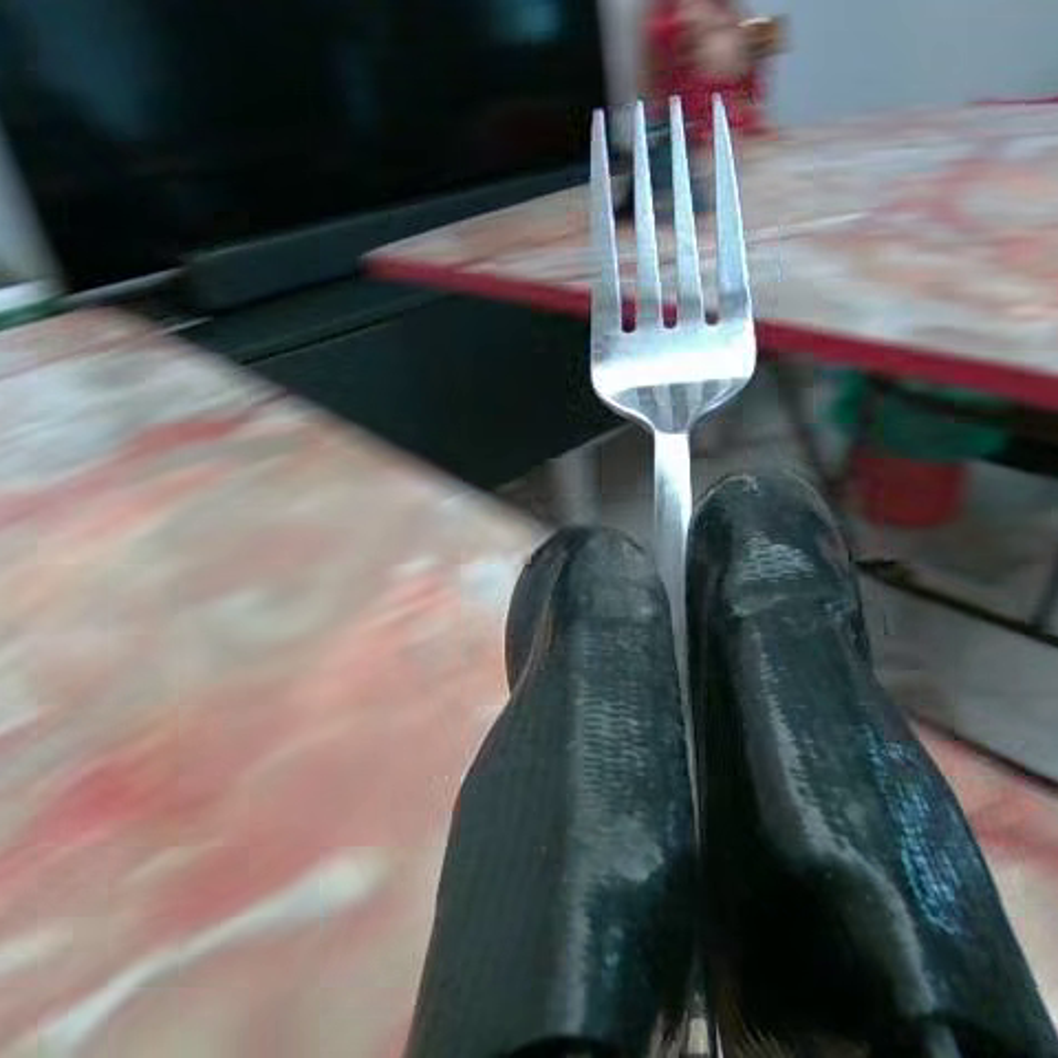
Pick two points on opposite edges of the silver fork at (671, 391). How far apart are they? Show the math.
Actual span ≈ 1.9 cm
Opposite edges: (596, 391), (739, 391)
Apparent span = 739 - 596 = 143 px
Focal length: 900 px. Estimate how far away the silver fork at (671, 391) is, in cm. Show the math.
Depth = focal length × actual span / apparent span = 900 × 1.9 / 143 = 12.0 cm
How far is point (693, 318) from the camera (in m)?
0.126
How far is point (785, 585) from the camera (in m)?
0.075
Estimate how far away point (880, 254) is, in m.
0.584
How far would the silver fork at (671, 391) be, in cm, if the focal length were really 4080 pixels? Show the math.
Depth = focal length × actual span / apparent span = 4080 × 1.9 / 143 = 54.2 cm
